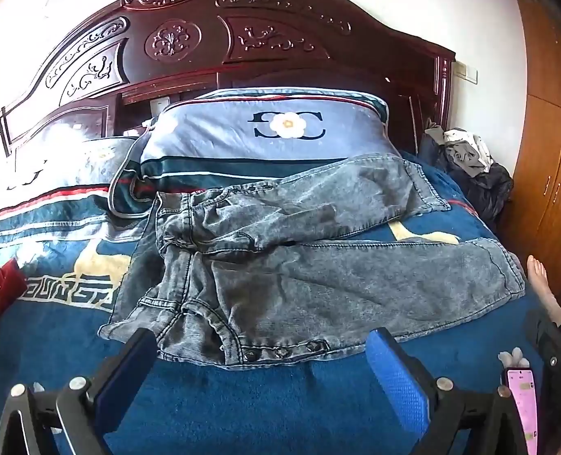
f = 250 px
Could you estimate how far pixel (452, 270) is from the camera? Its depth is about 12.5 inches.
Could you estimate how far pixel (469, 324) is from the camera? Its depth is about 9.7 inches.
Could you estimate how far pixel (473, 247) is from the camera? Its depth is about 13.5 inches.
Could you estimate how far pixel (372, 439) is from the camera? Its depth is about 5.8 inches.
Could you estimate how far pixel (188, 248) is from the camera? Its depth is about 13.2 inches.
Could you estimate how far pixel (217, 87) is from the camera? Its depth is about 26.8 inches.
